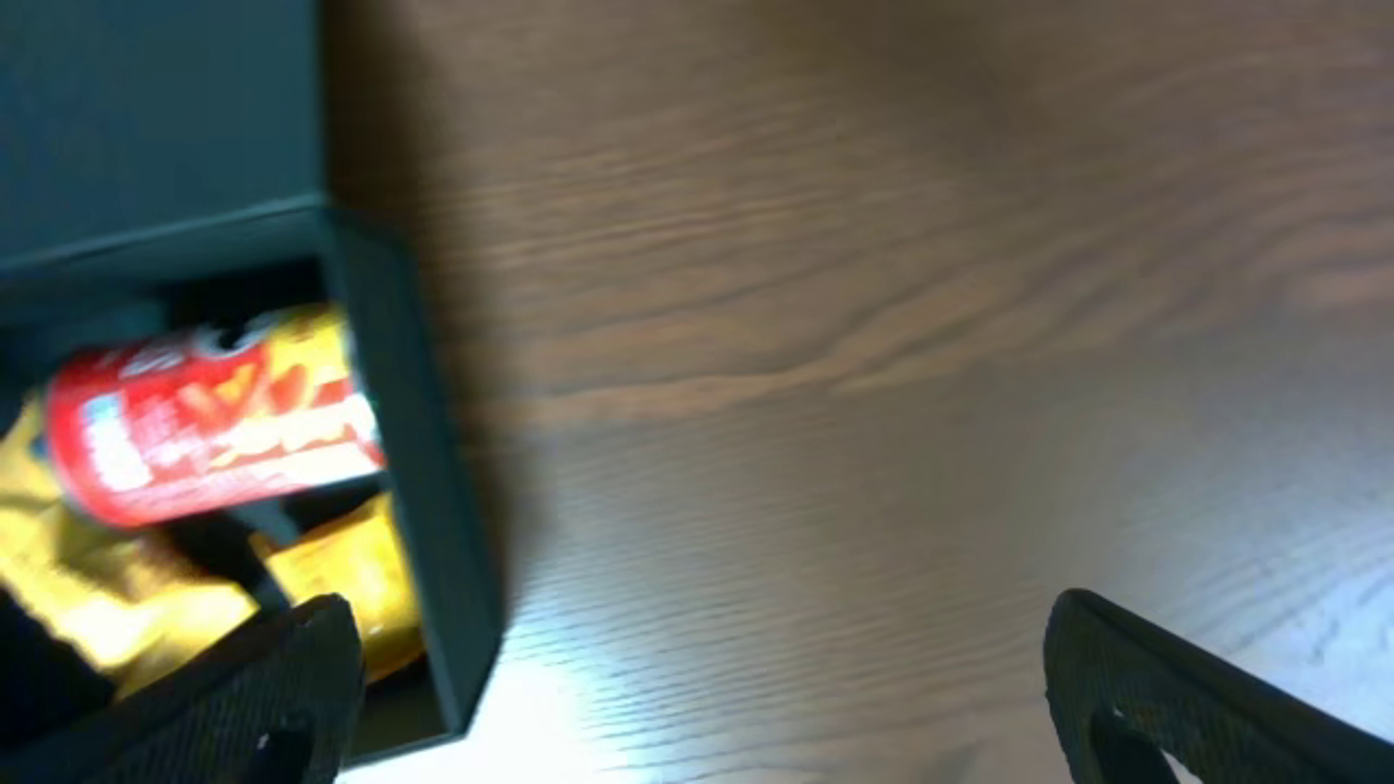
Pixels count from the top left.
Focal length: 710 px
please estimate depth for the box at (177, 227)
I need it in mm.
Around 209 millimeters.
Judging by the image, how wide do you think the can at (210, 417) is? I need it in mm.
Around 57 millimeters.
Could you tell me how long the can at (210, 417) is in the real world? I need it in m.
Around 0.090 meters.
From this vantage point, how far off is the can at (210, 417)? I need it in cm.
Around 21.3 centimeters.
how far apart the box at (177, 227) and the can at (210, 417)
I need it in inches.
Around 2.3 inches.
